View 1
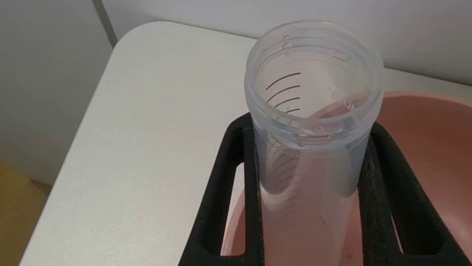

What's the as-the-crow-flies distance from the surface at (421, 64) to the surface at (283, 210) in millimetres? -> 175 millimetres.
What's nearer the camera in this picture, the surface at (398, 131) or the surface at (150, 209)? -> The surface at (398, 131).
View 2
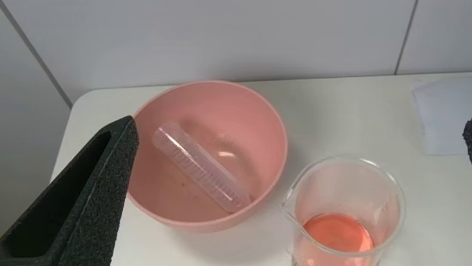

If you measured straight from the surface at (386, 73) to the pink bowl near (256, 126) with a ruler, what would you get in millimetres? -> 191 millimetres.
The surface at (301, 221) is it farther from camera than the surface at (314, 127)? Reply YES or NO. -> NO.
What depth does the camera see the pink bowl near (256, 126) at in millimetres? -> 411 millimetres.
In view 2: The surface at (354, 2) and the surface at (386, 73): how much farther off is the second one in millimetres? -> 84 millimetres.
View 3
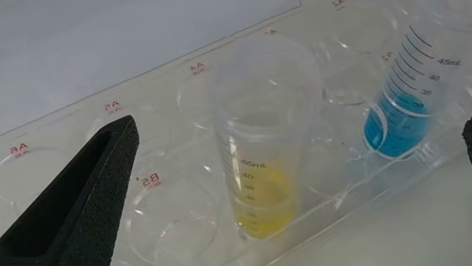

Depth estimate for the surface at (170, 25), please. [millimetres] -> 279 millimetres.
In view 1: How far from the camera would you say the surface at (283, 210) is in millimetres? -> 122 millimetres.
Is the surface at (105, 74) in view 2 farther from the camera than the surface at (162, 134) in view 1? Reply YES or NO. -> YES.
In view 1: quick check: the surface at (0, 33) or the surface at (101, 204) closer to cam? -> The surface at (101, 204).
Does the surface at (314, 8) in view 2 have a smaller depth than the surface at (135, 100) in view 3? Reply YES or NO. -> NO.
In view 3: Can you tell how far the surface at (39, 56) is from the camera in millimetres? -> 270 millimetres.
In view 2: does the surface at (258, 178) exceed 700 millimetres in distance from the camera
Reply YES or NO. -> NO.
